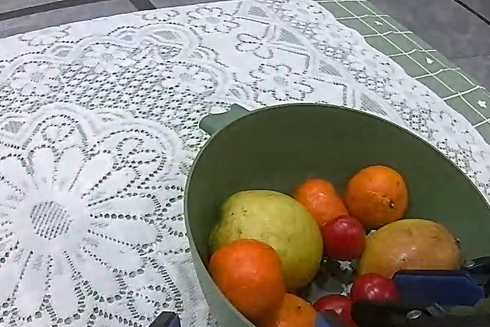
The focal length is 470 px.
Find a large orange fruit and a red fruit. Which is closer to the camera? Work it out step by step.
Large orange fruit: pixel (246, 271), depth: about 22.7 cm
Red fruit: pixel (344, 239), depth: about 29.3 cm
Compare the depths: 22.7 < 29.3
Answer: large orange fruit
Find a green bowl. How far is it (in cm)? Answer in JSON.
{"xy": [270, 148], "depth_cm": 31.3}
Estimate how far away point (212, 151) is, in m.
0.272
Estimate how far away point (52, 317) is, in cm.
26.8
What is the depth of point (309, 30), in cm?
56.8
